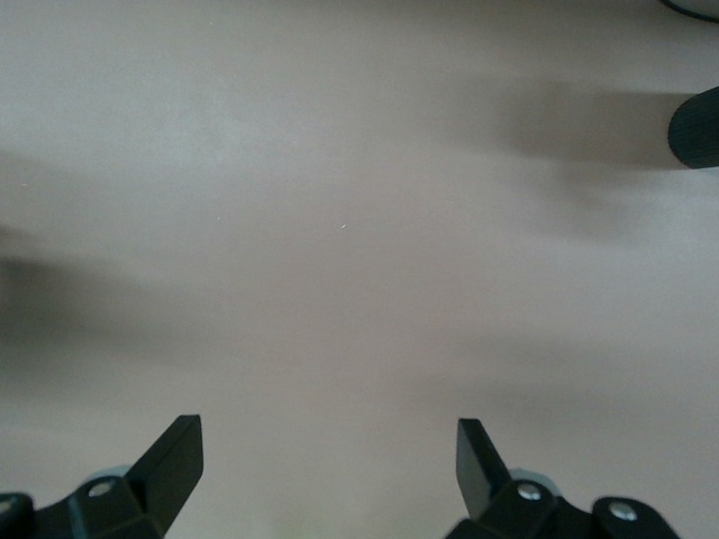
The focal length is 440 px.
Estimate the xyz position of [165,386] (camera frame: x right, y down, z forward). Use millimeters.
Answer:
(-292, 172, 643)

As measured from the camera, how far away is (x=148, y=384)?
64.3cm

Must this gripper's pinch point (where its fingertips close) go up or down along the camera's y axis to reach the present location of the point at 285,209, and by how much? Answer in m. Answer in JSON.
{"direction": "up", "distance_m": 0.145}

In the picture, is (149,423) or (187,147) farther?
(149,423)

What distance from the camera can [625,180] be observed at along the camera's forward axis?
583mm

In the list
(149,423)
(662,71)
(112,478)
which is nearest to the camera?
(112,478)

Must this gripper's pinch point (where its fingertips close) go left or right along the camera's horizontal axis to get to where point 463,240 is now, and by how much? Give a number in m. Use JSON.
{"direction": "right", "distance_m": 0.150}

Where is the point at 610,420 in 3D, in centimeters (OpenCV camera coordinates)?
(36.1, 21.7, 62.6)

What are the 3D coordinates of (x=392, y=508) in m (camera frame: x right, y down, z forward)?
(0.046, 0.360, 0.655)

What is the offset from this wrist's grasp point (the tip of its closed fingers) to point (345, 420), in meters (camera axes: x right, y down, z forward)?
(-0.014, 0.160, 0.476)

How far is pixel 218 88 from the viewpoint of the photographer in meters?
0.585

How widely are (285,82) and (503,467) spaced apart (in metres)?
0.574

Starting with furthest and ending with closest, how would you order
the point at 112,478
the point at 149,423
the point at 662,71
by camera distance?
the point at 149,423, the point at 662,71, the point at 112,478

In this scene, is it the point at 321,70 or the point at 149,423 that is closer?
the point at 321,70

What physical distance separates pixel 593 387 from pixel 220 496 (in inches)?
22.84

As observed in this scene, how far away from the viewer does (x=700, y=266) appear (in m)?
0.595

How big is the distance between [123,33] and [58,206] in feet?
0.837

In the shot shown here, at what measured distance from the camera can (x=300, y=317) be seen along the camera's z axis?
0.622m

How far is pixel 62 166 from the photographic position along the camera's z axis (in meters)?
0.606

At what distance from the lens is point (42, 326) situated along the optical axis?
636 mm

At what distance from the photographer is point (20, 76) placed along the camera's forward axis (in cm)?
59.1

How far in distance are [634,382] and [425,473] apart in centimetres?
33.0

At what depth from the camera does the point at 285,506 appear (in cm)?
66.1

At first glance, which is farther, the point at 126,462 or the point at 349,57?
the point at 126,462

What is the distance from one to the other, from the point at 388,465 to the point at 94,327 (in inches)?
18.87

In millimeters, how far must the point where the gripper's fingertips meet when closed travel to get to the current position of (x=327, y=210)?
462

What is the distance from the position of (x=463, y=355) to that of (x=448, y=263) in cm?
13.5
